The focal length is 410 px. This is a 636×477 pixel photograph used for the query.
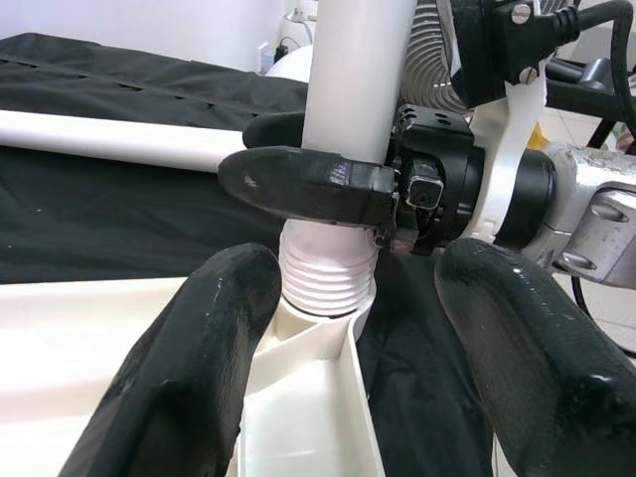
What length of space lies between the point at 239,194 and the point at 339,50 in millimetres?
64

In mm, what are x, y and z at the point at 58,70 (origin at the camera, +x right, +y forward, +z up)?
(-260, 399, 164)

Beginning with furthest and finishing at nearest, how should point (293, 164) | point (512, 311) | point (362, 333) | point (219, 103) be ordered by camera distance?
1. point (219, 103)
2. point (362, 333)
3. point (293, 164)
4. point (512, 311)

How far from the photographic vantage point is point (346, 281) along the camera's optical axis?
0.615 ft

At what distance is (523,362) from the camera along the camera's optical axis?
2.55 inches

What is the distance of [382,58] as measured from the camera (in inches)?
5.70

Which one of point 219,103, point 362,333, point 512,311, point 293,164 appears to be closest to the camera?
point 512,311

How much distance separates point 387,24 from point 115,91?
1.116ft

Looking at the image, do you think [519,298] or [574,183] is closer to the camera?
[519,298]

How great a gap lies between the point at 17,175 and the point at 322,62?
0.24 m

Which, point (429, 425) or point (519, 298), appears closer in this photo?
point (519, 298)

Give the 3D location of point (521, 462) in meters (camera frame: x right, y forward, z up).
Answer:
(0.033, 0.066, -0.038)

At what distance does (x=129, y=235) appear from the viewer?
248 mm

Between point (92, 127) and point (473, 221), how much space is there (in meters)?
0.26

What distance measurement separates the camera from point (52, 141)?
278mm

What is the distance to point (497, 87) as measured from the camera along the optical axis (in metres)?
0.14

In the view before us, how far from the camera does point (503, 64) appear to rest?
0.417ft

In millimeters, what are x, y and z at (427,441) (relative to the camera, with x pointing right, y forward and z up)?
(46, 172, -89)

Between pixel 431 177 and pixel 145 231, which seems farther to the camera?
pixel 145 231

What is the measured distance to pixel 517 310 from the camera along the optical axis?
0.07 metres

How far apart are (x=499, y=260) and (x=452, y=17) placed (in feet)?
0.29

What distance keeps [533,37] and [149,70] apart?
426 millimetres

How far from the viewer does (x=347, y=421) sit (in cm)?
17.1
